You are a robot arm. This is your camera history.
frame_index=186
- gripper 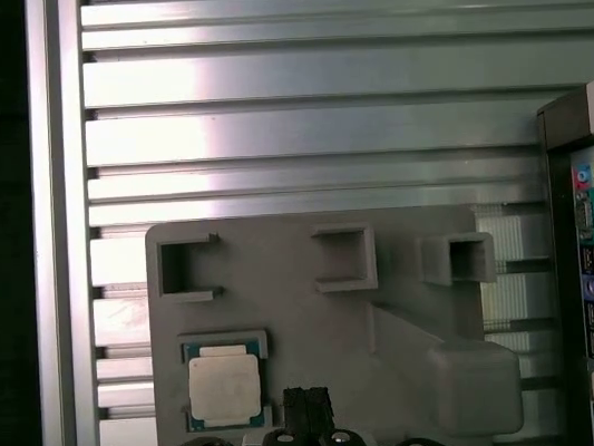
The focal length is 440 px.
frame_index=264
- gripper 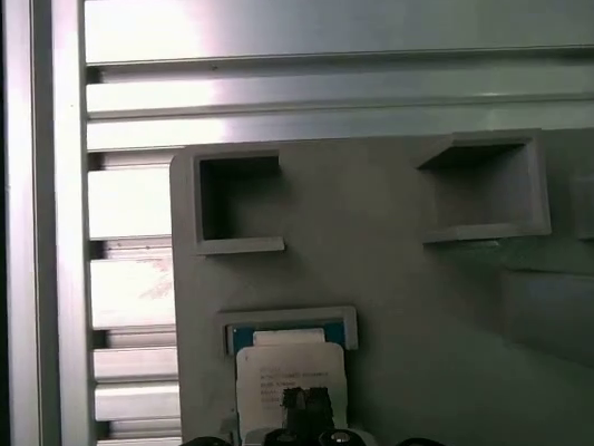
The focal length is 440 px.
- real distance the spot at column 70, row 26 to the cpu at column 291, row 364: 7.1 inches.
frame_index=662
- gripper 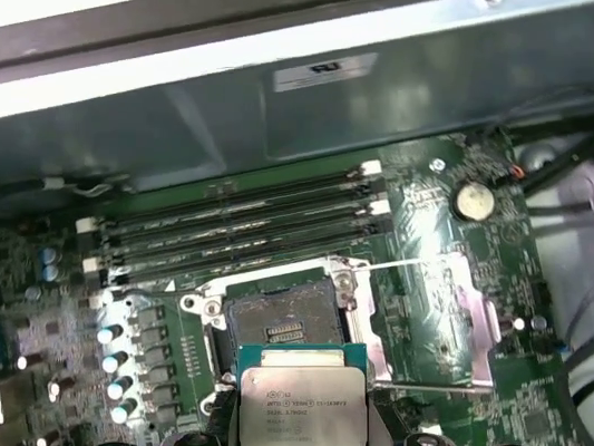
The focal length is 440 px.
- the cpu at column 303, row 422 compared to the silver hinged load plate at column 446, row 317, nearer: The cpu.
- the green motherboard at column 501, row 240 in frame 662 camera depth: 9.6 inches.
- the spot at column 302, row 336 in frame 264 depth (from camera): 6.9 inches.
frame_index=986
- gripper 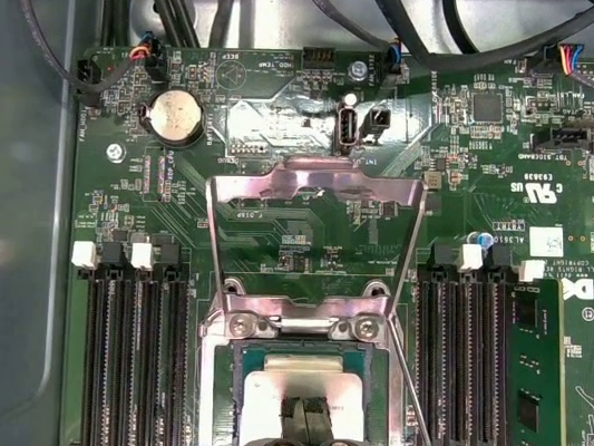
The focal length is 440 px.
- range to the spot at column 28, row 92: 5.7 inches.
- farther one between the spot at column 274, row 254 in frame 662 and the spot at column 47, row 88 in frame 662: The spot at column 274, row 254 in frame 662.
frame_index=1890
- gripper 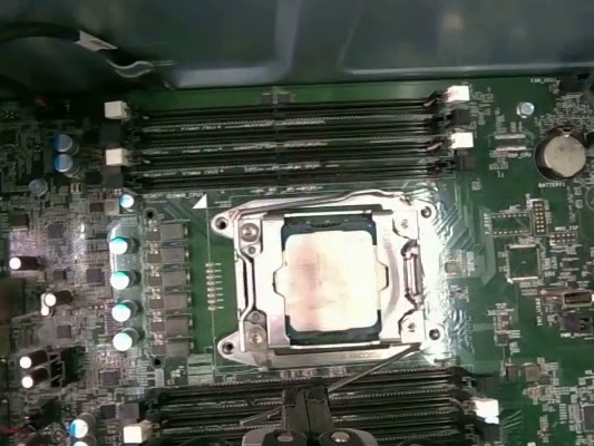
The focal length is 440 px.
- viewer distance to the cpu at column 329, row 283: 7.8 inches.
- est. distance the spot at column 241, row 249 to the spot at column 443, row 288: 3.8 inches.
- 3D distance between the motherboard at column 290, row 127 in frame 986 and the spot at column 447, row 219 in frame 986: 2.8 inches.
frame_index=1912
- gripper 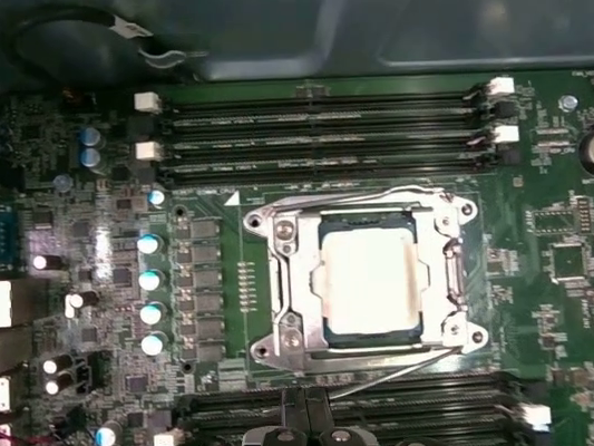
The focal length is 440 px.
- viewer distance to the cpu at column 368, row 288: 7.4 inches.
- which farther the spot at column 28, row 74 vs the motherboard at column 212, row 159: The motherboard at column 212, row 159.
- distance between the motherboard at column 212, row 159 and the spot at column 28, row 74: 3.0 inches.
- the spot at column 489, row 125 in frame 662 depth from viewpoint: 9.6 inches.
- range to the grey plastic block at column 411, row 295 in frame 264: 7.6 inches.
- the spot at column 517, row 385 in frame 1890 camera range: 8.2 inches.
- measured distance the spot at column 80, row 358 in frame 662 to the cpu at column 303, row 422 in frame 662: 5.6 inches.
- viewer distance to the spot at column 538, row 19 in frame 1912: 6.7 inches.
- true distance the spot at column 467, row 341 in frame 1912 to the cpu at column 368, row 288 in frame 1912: 2.0 inches.
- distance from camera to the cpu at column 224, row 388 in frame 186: 10.5 inches.
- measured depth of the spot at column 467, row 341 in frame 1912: 7.6 inches.
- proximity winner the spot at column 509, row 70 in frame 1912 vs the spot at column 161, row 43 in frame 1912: The spot at column 161, row 43 in frame 1912.
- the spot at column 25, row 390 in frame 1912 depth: 6.9 inches.
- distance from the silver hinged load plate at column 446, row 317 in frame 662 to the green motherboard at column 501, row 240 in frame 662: 2.1 inches.
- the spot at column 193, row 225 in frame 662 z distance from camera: 9.2 inches.
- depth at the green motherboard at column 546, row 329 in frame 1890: 8.4 inches.
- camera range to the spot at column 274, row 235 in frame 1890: 7.8 inches.
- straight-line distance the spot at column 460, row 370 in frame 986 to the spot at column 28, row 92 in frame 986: 7.2 inches.
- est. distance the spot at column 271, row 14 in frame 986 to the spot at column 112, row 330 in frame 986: 5.9 inches.
